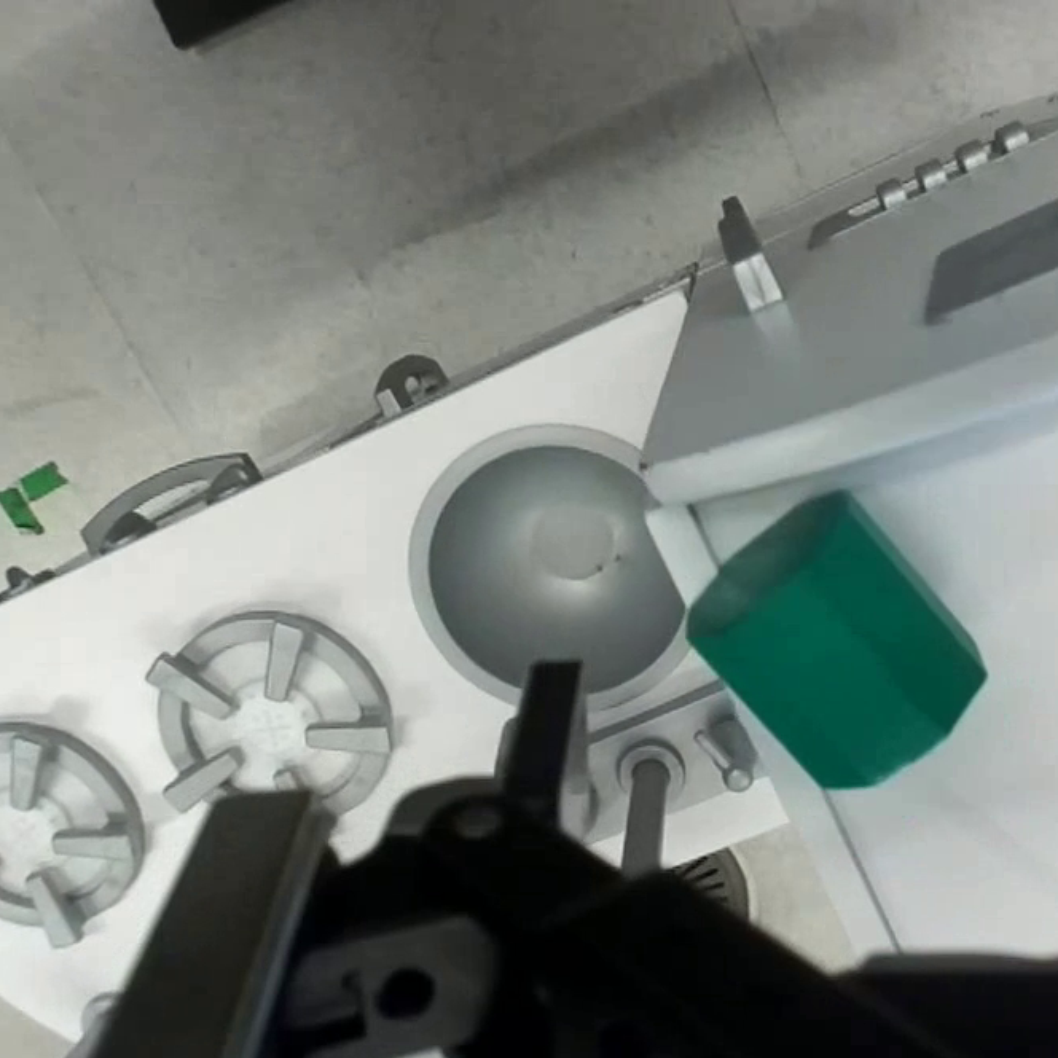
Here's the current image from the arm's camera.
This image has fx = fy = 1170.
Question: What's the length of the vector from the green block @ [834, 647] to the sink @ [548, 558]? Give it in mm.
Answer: 469

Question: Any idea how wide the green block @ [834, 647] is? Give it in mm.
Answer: 50

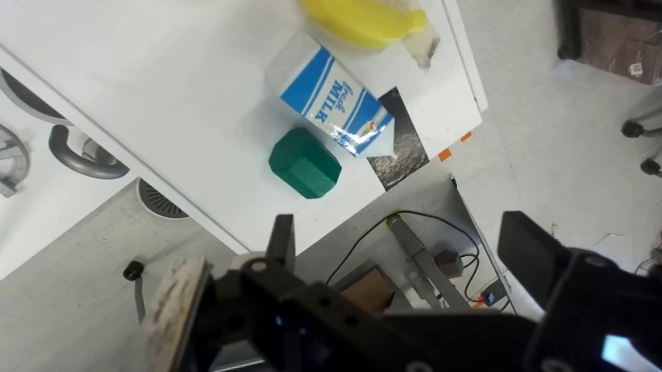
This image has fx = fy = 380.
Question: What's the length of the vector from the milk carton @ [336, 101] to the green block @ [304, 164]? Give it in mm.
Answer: 50

